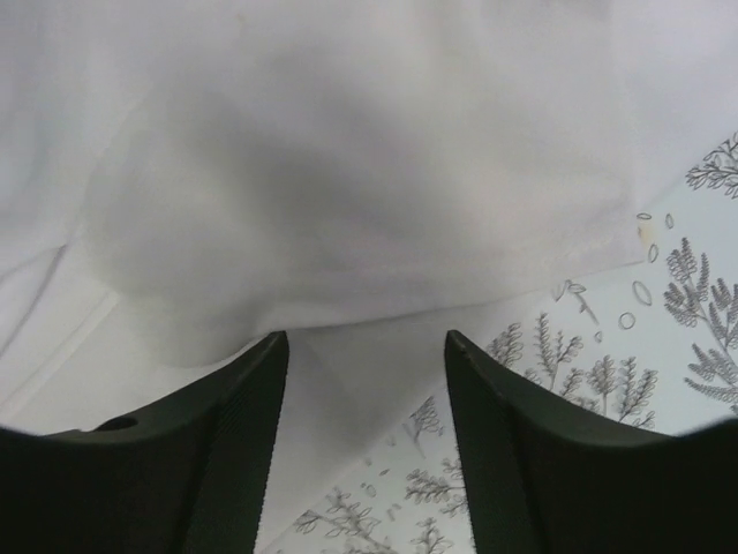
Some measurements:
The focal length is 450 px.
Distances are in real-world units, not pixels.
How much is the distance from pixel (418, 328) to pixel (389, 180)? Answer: about 2.1 in
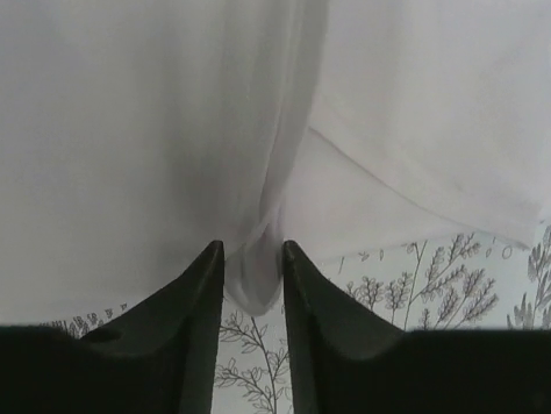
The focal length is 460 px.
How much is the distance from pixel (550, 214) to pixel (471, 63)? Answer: about 3.8 in
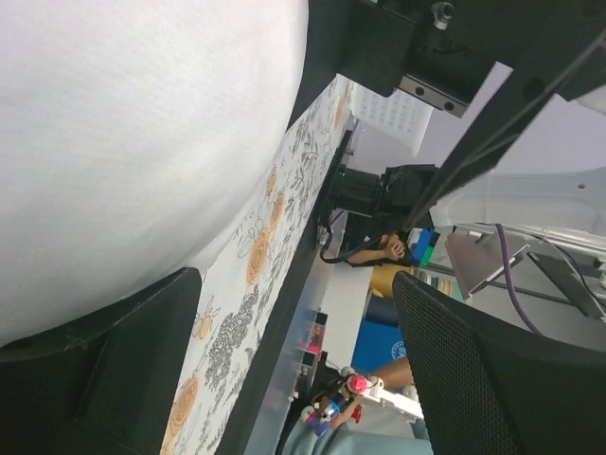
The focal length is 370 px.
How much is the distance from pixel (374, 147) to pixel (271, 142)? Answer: about 28.8 in
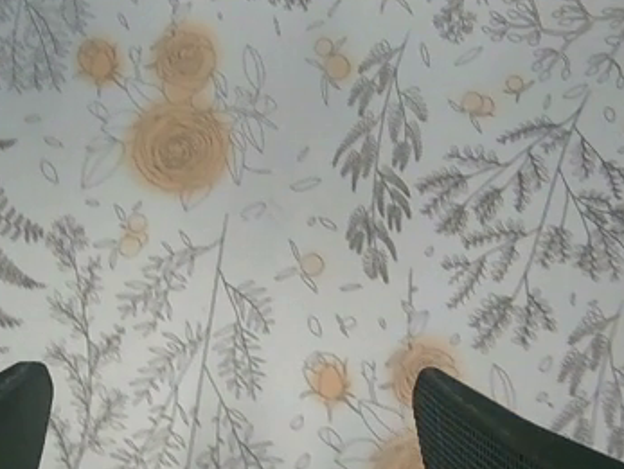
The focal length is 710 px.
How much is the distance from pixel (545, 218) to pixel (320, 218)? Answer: about 3.7 in
